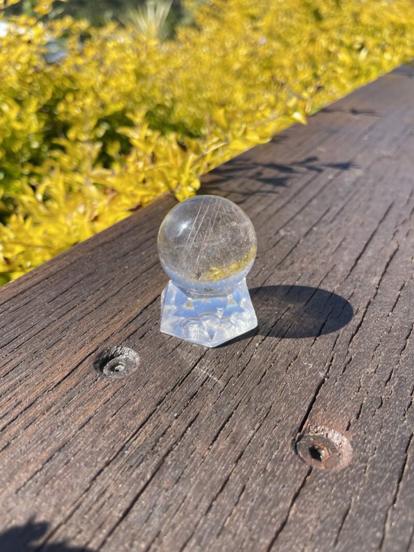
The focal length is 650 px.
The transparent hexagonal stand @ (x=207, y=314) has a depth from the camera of 0.17m.
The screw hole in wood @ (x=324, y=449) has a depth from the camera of 0.14m.
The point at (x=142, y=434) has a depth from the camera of 0.14m.
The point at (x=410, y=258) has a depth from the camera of 0.21m.
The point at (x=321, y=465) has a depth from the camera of 0.14m.
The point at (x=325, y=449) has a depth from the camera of 0.14m.
